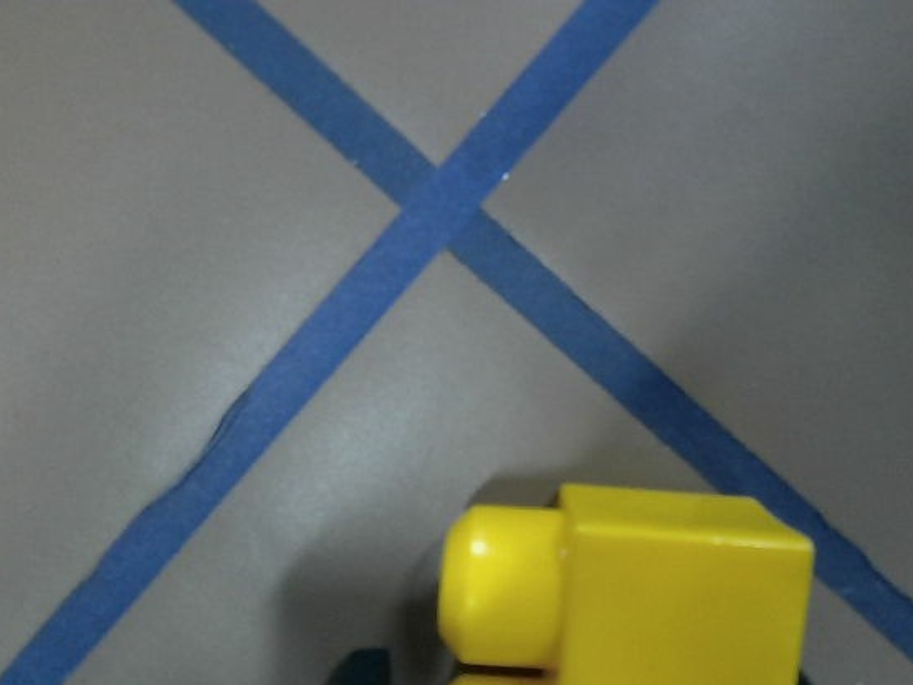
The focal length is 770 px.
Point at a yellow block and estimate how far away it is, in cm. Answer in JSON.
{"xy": [657, 604], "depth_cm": 11.9}
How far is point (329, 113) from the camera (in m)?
0.145
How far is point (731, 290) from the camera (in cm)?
15.1
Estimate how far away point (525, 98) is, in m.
0.147
